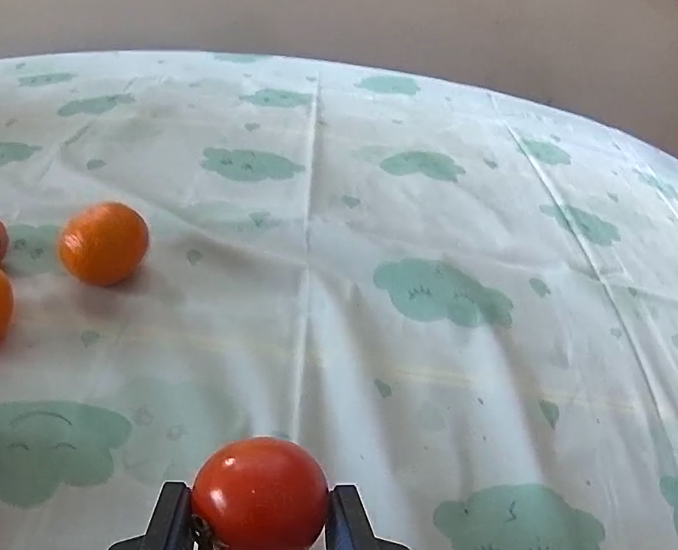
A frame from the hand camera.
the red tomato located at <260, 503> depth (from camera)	10 cm
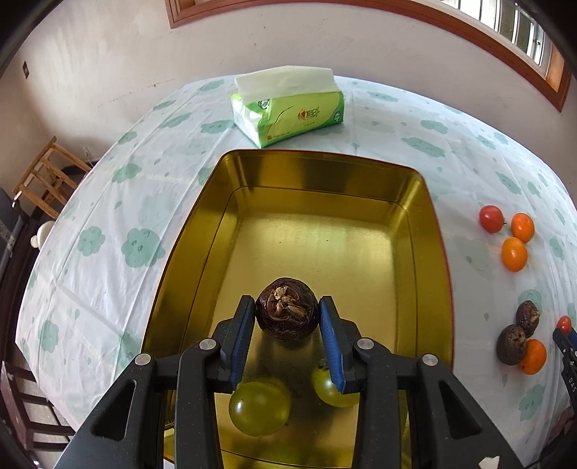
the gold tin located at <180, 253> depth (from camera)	14 cm
